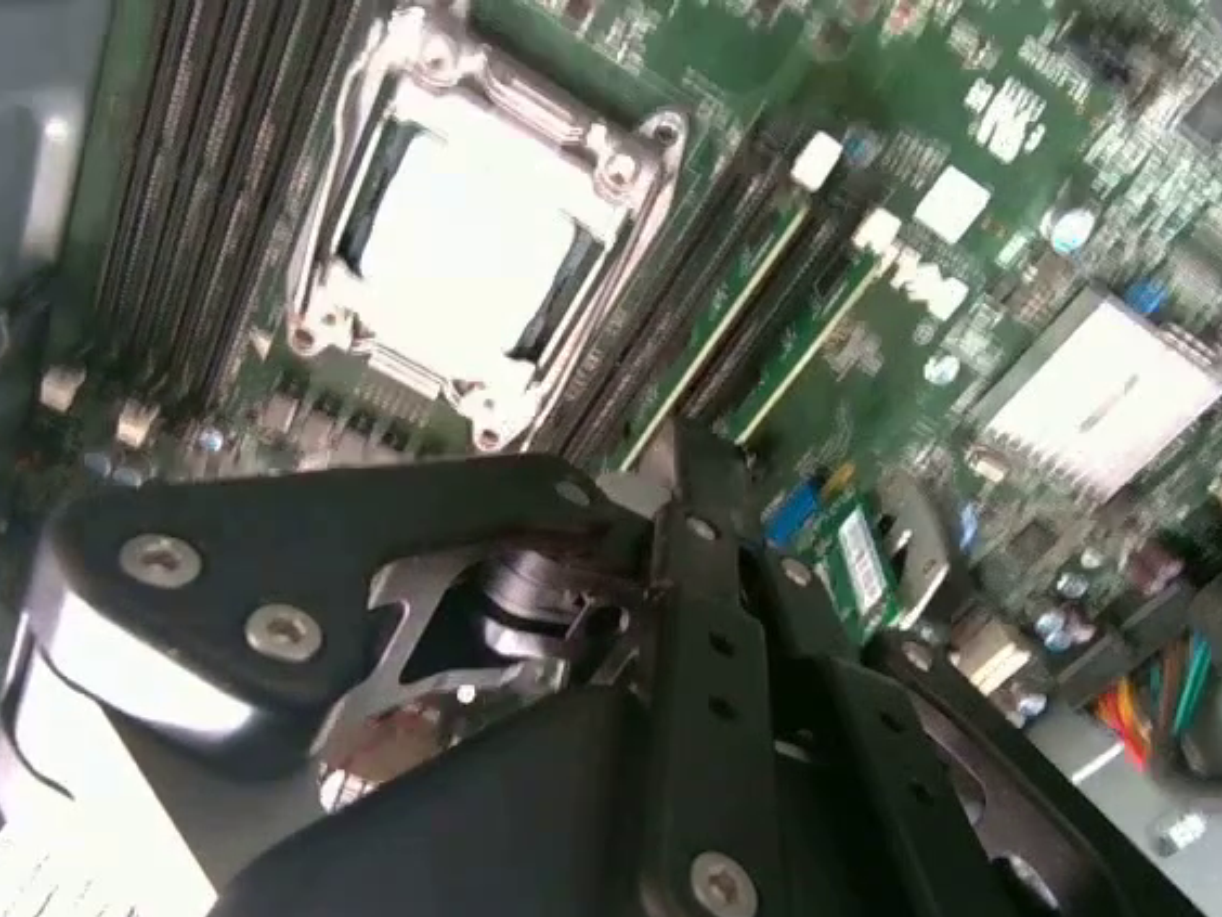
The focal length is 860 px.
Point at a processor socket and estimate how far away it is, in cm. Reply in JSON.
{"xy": [488, 215], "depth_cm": 20.4}
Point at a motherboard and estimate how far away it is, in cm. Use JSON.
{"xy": [982, 261], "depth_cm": 21.1}
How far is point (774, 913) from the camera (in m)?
0.07
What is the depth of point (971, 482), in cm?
24.6
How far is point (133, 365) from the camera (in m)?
0.23
